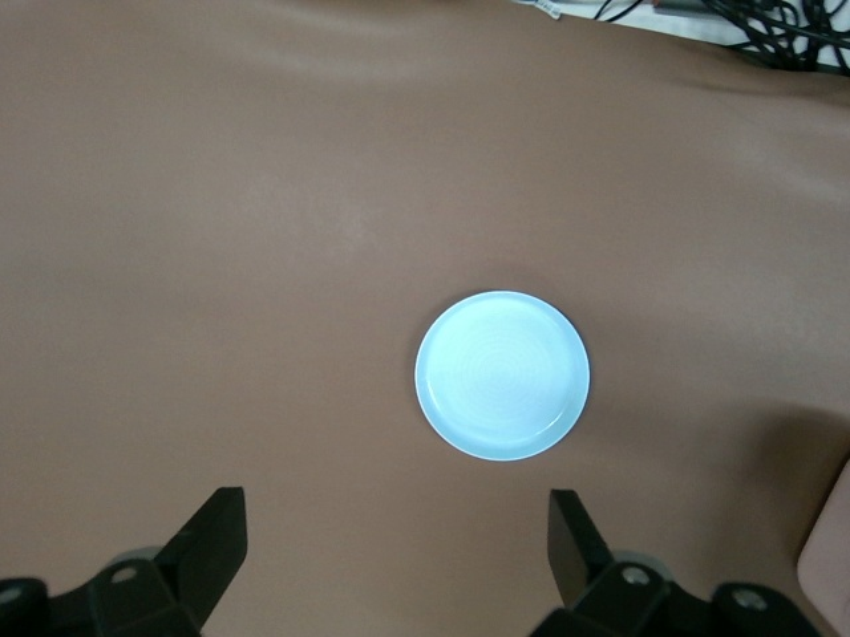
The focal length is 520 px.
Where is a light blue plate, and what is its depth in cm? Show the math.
Pixel: (502, 368)
Opposite edges: (416, 375), (589, 375)
Size in the image = 589 - 416 = 173 px
Real size ≈ 18.6 cm
Depth = focal length × real size / size in the image = 520 × 18.6 / 173 = 55.9 cm
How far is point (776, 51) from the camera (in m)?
0.514
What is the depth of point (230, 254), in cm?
59.3
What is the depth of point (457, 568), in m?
0.601
